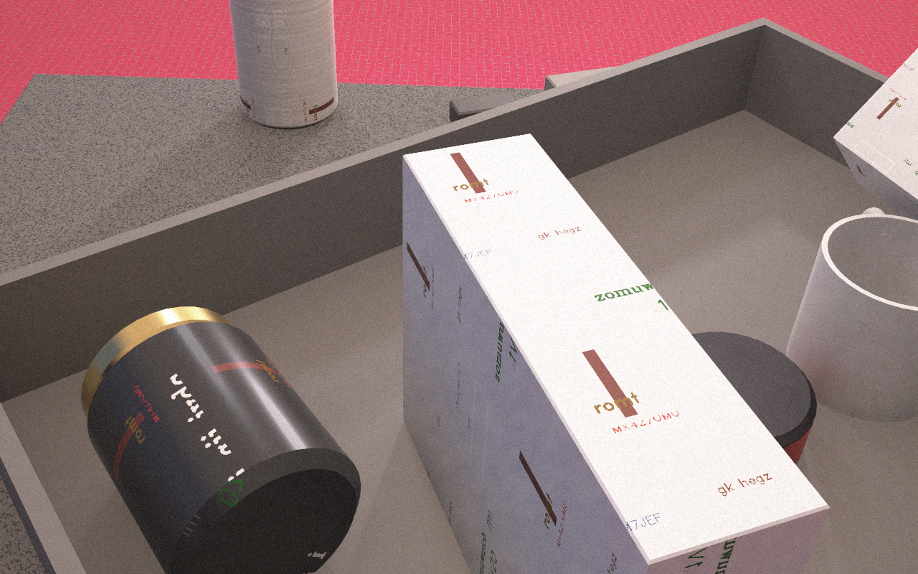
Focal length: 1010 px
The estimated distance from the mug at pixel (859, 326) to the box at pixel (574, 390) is 253 mm.
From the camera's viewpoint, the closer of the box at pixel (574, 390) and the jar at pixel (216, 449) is the box.
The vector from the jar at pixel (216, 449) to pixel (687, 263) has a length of 353 mm.
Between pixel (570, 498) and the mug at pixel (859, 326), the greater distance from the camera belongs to the mug at pixel (859, 326).
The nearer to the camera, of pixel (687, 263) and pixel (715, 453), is pixel (715, 453).
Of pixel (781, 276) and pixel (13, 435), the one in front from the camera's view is pixel (13, 435).
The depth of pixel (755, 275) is 635 mm.
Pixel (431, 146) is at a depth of 616 mm.
